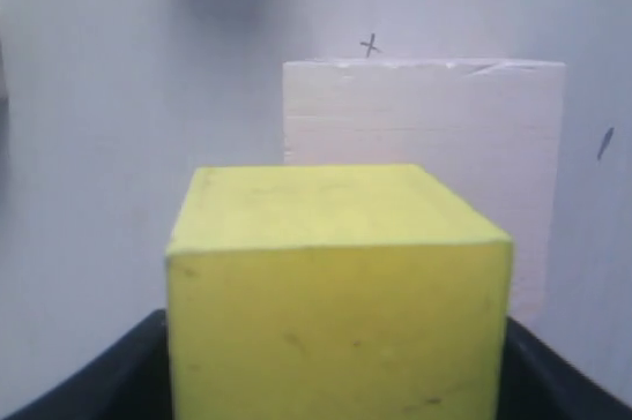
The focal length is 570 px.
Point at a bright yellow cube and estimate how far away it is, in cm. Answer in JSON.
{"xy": [339, 292], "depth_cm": 8.5}
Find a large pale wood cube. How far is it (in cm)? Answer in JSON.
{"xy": [477, 121], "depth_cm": 16.3}
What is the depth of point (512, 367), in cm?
9.5
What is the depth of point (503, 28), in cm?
23.2
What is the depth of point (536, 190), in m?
0.17
